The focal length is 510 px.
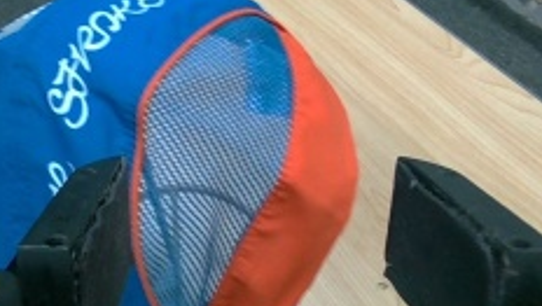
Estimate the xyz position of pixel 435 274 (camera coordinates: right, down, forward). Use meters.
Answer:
(0.027, 0.020, 0.087)

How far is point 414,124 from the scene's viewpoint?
0.469 m

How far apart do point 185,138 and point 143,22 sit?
40 millimetres

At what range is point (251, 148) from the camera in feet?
0.543

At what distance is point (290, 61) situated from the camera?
180mm

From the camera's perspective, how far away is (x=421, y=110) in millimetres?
479

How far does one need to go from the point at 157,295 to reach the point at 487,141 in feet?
1.232

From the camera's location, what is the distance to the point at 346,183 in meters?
0.184

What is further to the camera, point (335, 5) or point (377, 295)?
point (335, 5)

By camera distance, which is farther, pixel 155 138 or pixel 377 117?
pixel 377 117

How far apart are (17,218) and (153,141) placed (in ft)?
0.195

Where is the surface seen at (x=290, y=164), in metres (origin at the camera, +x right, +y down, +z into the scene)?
(0.006, 0.004, 0.170)

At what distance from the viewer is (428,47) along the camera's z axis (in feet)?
1.719

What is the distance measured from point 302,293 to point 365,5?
0.429 metres

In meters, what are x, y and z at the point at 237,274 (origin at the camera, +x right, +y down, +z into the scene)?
(-0.012, 0.043, 0.178)

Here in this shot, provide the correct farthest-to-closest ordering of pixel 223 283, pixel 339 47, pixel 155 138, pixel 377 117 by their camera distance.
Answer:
pixel 339 47, pixel 377 117, pixel 223 283, pixel 155 138

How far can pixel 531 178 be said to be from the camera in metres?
0.446

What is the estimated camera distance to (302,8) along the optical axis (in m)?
0.545

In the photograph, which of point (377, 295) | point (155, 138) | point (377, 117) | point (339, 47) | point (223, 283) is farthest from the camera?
point (339, 47)

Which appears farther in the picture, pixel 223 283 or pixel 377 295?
pixel 377 295

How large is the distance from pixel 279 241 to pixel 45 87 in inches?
3.65

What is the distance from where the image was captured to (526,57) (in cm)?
137.6

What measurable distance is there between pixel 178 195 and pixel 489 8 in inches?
59.42
